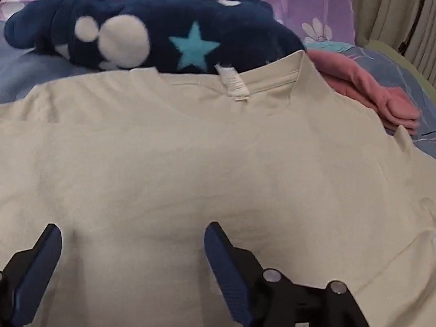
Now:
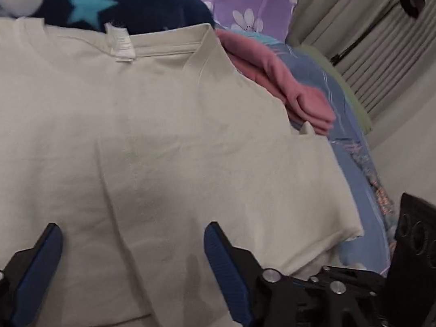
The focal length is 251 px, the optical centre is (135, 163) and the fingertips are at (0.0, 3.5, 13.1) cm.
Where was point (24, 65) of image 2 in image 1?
[160, 116]
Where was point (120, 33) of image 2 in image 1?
[230, 73]
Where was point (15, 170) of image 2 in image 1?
[184, 210]
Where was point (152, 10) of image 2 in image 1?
[251, 46]
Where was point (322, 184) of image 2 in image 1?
[423, 186]
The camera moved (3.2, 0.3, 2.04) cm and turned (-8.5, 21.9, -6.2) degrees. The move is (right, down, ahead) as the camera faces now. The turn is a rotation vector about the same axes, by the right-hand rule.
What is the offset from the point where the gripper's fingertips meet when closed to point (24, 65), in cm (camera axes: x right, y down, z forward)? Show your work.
Same point in image 1: (160, 116)
Lens distortion: too large to triangulate
Depth by eye ≈ 15.8 cm
Right of the camera ≈ -8.0 cm
Down from the camera ≈ -7.0 cm
From the fingertips = (right, down, depth) - fingertips = (-8.0, -7.0, 15.8) - (0.0, 3.5, 13.1) = (-8.0, -10.5, 2.7) cm
Is that point where the fingertips would close? no
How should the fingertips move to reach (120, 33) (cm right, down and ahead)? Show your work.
Same point in image 1: (230, 73)
Lens distortion: too large to triangulate
Depth by eye ≈ 21.5 cm
Right of the camera ≈ -1.5 cm
Down from the camera ≈ -12.3 cm
From the fingertips = (right, down, depth) - fingertips = (-1.5, -12.3, 21.5) - (0.0, 3.5, 13.1) = (-1.5, -15.8, 8.4) cm
Is that point where the fingertips would close? no
